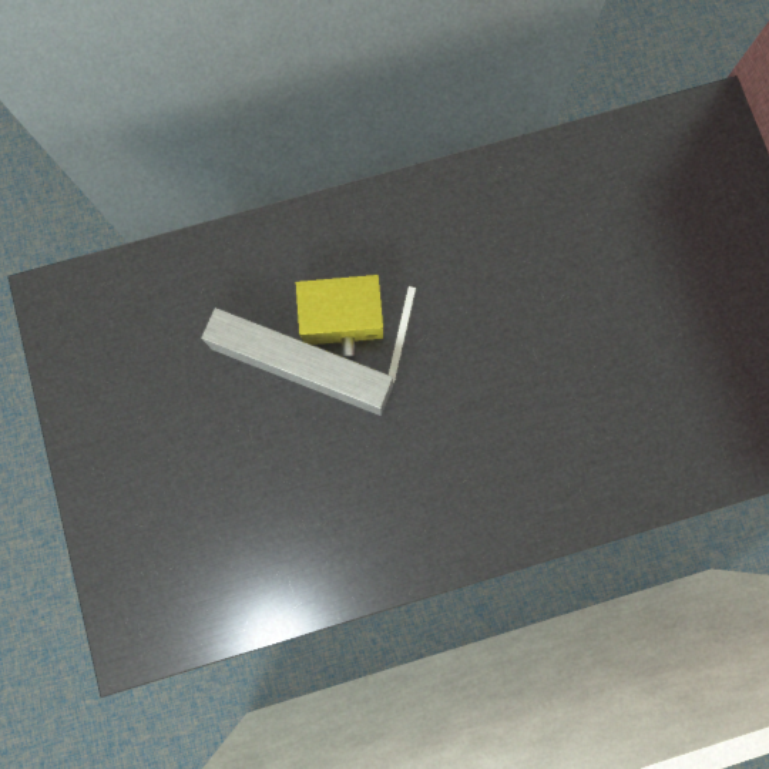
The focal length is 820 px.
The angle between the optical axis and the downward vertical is 10°.
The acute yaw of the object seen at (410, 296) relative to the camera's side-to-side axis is 77°.
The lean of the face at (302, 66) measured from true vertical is 0°.
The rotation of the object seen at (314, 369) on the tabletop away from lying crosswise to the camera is 22°.
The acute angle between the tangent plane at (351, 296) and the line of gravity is 90°.
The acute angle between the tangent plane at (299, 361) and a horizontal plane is 0°.
